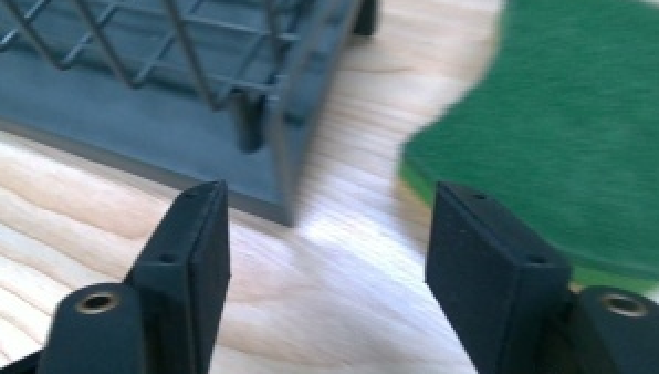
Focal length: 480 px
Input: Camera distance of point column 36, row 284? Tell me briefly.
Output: The depth of point column 36, row 284 is 15.4 centimetres.
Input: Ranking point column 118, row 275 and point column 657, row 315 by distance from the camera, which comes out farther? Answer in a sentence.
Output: Of point column 118, row 275 and point column 657, row 315, the more distant from the viewpoint is point column 118, row 275.
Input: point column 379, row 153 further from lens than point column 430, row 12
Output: no
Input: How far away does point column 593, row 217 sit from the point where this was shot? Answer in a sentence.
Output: From the viewpoint of this photo, point column 593, row 217 is 12.9 centimetres away.
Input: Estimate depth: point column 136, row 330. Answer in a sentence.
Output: From the lens, point column 136, row 330 is about 6.0 centimetres away.
